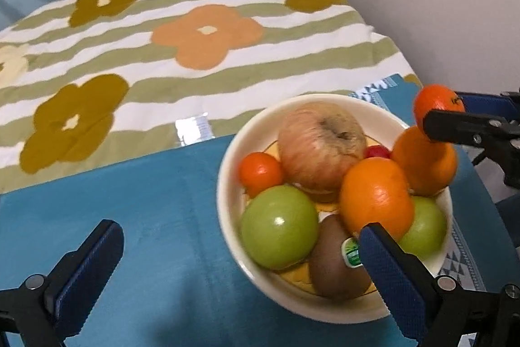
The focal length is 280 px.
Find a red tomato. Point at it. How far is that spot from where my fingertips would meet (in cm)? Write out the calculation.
Where the fingertips would meet: at (241, 216), depth ≈ 13.1 cm
Red tomato: at (260, 171), depth ≈ 20.4 cm
Ahead = object depth - fingertip depth = 20.4 - 13.1 = 7.3 cm
Right of the fingertips ≈ 1.3 cm
Down from the fingertips ≈ -1.4 cm
Straight-line distance = sqrt(ahead^2 + right^2 + down^2) = sqrt(7.3^2 + 1.3^2 + (-1.4)^2) = 7.5 cm
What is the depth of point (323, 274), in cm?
15.9
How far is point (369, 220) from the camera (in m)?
0.143
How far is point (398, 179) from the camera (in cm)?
14.9
